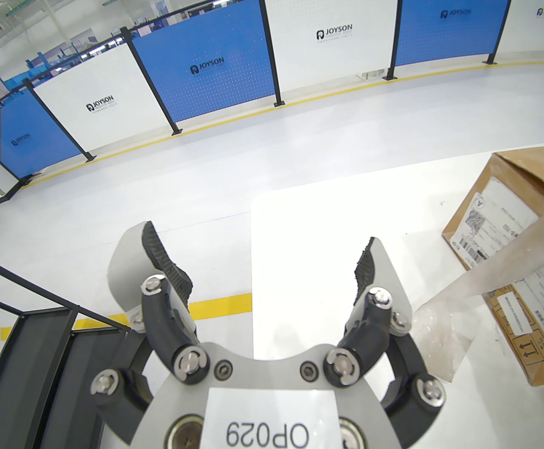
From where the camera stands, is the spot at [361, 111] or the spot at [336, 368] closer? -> The spot at [336, 368].
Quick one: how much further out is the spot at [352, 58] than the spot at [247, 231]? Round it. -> Roughly 0.9 m.
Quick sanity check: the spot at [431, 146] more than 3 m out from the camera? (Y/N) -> N.
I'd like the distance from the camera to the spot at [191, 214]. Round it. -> Roughly 1.6 m.
